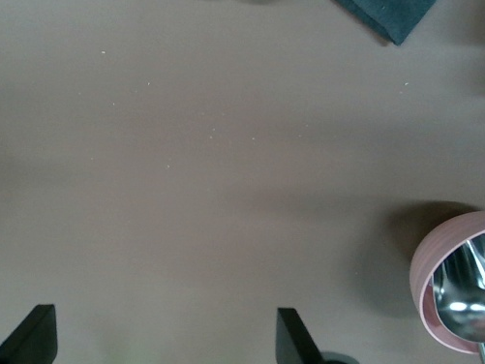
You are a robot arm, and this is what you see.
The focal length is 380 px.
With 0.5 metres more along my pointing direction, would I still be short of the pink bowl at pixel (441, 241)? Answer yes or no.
no
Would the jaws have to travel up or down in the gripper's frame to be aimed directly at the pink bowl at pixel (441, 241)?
down
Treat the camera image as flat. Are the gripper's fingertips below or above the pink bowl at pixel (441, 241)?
below
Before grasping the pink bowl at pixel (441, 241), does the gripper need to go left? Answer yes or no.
no
